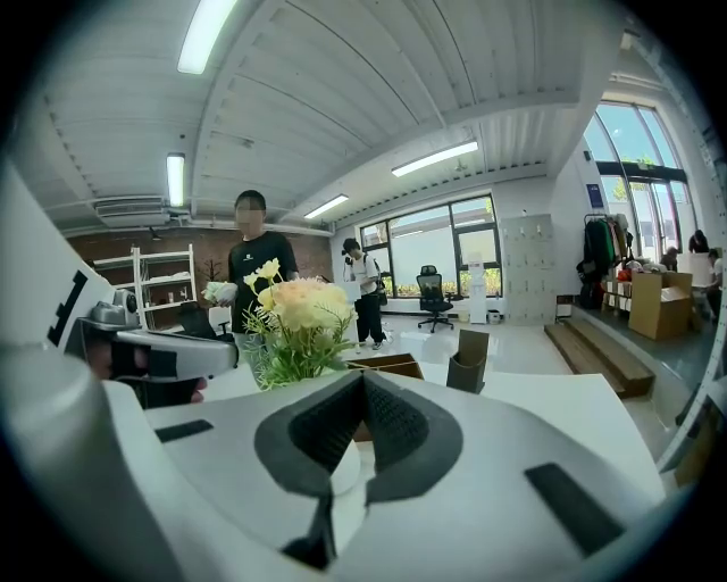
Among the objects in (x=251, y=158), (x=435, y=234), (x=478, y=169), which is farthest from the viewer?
(x=435, y=234)

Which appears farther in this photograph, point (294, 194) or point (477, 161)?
point (294, 194)

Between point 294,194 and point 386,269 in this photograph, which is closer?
point 294,194

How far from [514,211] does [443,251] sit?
1667 mm

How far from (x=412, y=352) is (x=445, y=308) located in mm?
1076

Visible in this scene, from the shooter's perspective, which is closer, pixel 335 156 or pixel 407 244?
pixel 335 156

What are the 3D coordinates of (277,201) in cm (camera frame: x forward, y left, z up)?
(315.8, 177.9, 181.2)

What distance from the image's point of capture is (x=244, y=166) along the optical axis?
6.097 ft

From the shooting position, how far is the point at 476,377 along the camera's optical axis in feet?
1.104

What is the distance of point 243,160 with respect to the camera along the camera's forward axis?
174.0 centimetres

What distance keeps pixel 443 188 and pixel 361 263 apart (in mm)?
2546

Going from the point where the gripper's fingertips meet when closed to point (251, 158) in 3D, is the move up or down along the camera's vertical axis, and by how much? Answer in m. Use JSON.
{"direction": "up", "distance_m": 1.810}

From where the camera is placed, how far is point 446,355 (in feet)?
6.322

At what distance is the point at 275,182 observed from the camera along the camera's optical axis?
97.03 inches

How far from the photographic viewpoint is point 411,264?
4109 mm

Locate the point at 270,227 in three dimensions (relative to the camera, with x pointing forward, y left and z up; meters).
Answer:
(3.539, 2.102, 1.382)

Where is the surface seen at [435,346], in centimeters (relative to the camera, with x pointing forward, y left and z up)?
(223.8, -102.8, -81.7)

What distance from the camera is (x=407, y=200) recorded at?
3622 millimetres

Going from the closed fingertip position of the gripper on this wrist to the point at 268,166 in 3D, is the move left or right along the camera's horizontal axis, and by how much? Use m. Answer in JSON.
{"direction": "left", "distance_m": 1.369}

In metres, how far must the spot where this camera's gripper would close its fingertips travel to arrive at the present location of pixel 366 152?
2.721

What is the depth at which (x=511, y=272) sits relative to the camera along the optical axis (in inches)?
89.84

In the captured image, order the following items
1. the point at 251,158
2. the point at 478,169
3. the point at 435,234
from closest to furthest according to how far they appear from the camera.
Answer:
the point at 251,158 < the point at 478,169 < the point at 435,234

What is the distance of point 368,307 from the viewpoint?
7.954 feet

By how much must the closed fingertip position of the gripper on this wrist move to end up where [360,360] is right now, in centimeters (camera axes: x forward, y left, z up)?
(32.7, -0.2, -14.0)

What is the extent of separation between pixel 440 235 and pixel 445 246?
272mm

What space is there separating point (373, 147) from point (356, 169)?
1.320ft

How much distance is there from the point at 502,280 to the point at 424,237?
1960mm
